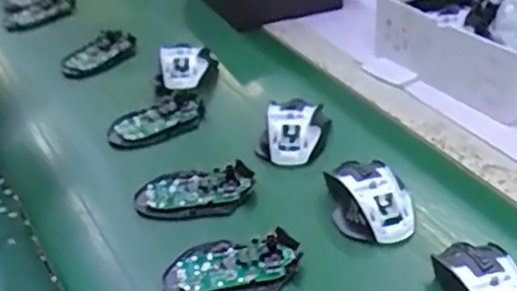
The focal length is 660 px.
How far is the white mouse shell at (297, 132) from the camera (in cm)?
72.3
